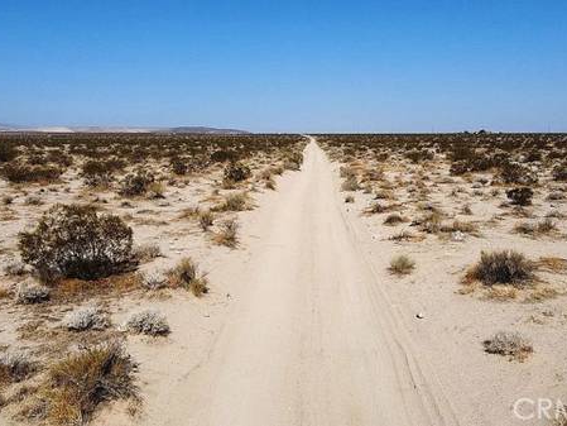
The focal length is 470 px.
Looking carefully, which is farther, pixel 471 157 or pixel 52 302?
pixel 471 157

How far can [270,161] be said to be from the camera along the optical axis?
3862 cm

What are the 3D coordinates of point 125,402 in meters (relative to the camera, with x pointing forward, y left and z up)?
(4.99, 1.65, -1.99)

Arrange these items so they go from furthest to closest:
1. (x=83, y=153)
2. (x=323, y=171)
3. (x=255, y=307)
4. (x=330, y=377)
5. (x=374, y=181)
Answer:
1. (x=83, y=153)
2. (x=323, y=171)
3. (x=374, y=181)
4. (x=255, y=307)
5. (x=330, y=377)

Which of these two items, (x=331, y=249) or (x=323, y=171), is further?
(x=323, y=171)

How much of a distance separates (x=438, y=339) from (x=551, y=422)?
2092mm

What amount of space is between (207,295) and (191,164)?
2358 cm

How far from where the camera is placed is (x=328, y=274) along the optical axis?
9.28 meters

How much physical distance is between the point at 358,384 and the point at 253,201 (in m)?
12.8

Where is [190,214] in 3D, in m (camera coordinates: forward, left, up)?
(15.07, 2.97, -0.04)

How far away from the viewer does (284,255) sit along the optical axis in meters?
10.7

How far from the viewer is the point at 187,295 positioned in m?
8.16

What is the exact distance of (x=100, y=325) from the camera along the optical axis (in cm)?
678

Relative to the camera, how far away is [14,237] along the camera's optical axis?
1230cm

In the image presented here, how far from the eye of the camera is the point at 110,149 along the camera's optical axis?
161 ft

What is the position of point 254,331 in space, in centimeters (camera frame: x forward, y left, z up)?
(679, 42, -172)

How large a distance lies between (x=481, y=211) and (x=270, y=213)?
7.17 m

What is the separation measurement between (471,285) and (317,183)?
16.0m

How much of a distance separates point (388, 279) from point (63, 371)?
19.5 feet

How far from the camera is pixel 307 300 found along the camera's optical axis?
7935 millimetres

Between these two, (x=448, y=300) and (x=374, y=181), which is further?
(x=374, y=181)

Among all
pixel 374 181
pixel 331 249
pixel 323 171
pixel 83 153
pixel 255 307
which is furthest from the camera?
pixel 83 153

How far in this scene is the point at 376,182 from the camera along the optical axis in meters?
23.5
